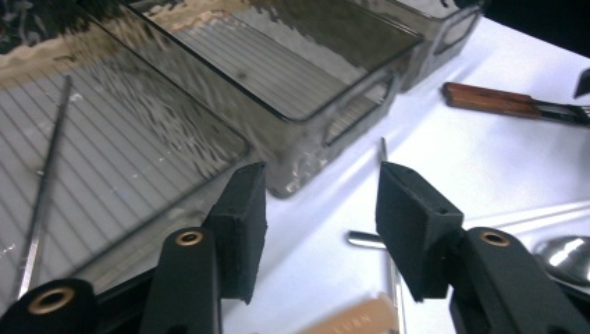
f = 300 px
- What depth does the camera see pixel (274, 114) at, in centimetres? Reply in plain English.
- From the lens, pixel (274, 114) is about 16.1 centimetres away.
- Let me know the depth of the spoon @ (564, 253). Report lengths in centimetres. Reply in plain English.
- The camera is separated from the spoon @ (564, 253) by 20.2 centimetres.
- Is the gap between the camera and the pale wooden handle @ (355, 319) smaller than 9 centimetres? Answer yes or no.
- no
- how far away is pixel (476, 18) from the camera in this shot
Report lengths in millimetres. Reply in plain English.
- Along the camera's viewing axis, pixel (476, 18) is 324 millimetres out.
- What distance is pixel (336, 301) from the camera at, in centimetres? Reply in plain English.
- Pixel (336, 301) appears at a camera distance of 18.0 centimetres.
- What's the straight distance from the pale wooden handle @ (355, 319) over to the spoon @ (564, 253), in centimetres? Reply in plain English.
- As the crow flies, the pale wooden handle @ (355, 319) to the spoon @ (564, 253) is 15.7 centimetres.
